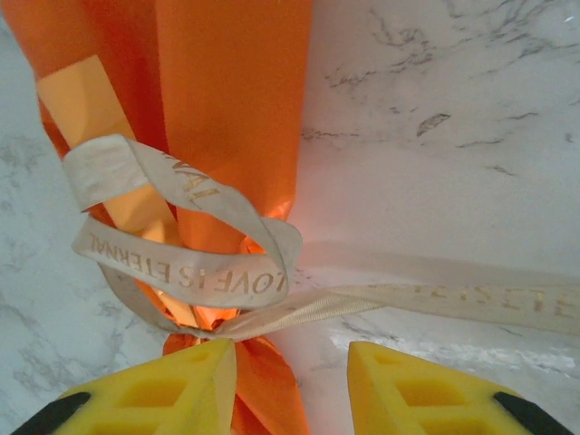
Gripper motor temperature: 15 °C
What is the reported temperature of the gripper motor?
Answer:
The reported gripper motor temperature is 15 °C.
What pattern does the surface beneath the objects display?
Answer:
The surface displays a marble-like pattern of grey veins on white.
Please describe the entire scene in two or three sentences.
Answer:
An orange wrapping, gathered together and tied with a printed cream ribbon, lies on a white surface with grey veining. One end of the ribbon extends towards the right side of the view. Two yellow gripper fingers with dark parts are visible along the bottom edge.
Test item: indicate whether the ribbon at pixel x=181, y=267 is located left or right of the gripper.
Answer:
Left
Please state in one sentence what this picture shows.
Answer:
The picture shows an orange wrapped item tied with a cream ribbon on a marbled surface, with two yellow gripper fingers in the foreground.
